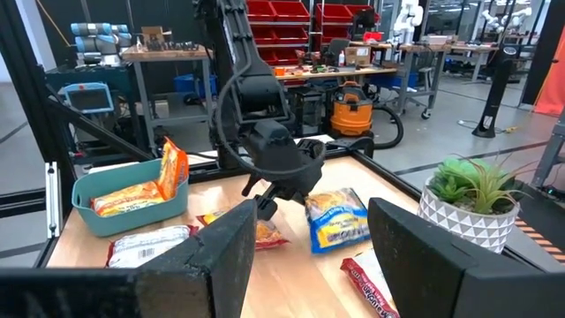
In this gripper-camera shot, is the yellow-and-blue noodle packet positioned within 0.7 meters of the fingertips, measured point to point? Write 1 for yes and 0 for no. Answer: 1
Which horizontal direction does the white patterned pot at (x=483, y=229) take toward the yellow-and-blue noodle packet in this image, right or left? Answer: left
